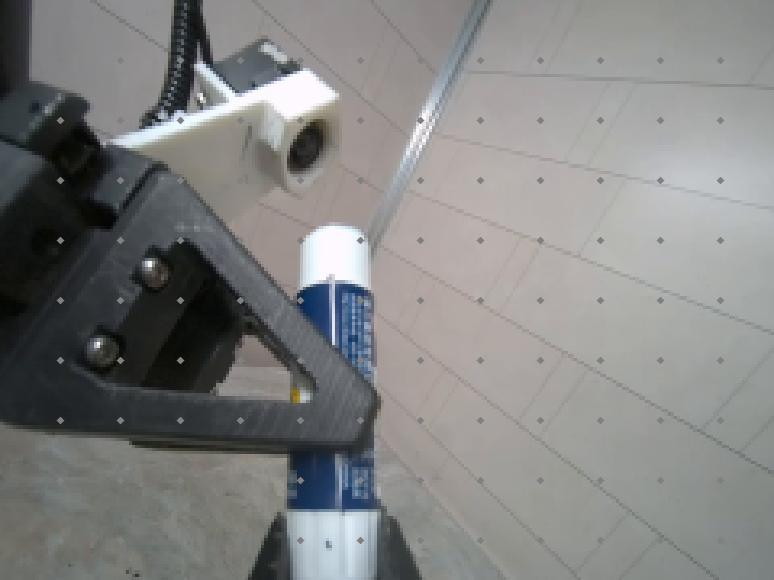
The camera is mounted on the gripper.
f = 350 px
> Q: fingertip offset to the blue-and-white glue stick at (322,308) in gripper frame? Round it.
0 cm left, 5 cm up and 3 cm forward
